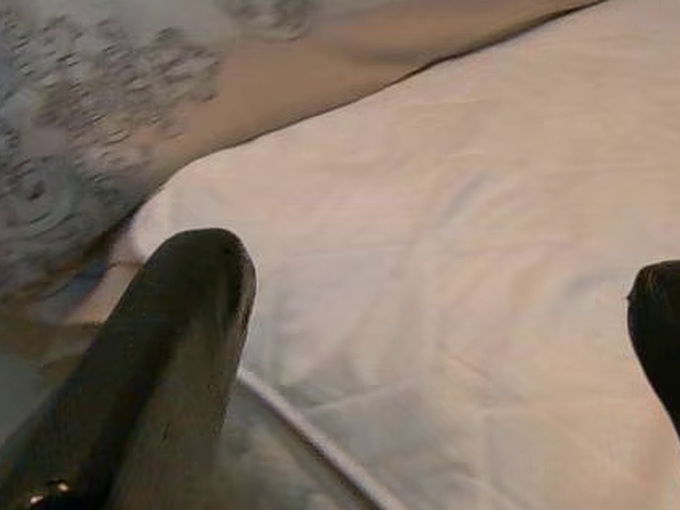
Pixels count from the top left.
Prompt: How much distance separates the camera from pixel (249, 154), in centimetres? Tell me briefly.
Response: 56.5 cm or so.

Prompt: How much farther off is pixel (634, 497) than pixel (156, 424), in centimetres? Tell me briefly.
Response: I'd say 19.9 cm.

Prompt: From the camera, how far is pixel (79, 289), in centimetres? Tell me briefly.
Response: Estimated at 57.9 cm.

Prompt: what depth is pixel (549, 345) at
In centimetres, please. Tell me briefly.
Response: That's 33.6 cm.

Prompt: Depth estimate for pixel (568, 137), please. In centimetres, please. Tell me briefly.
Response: The depth is 52.0 cm.

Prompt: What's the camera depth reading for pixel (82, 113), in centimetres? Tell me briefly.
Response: I'd estimate 52.1 cm.

